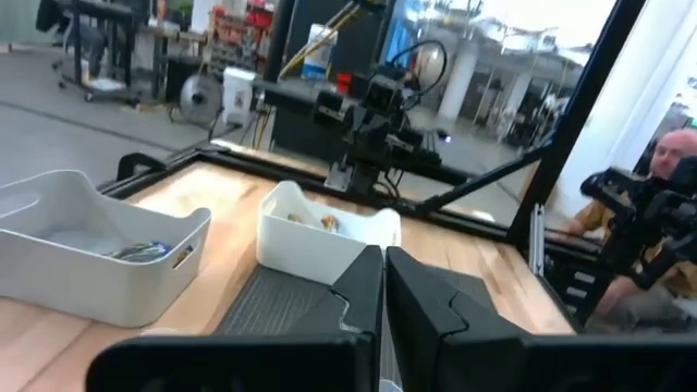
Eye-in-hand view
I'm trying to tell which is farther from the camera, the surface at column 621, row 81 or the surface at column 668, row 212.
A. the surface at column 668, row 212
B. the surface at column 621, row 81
B
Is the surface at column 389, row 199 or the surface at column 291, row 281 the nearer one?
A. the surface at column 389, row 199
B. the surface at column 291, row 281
B
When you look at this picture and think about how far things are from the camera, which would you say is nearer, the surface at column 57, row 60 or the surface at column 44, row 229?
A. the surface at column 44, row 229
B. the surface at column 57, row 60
A
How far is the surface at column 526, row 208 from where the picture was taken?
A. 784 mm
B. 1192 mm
A
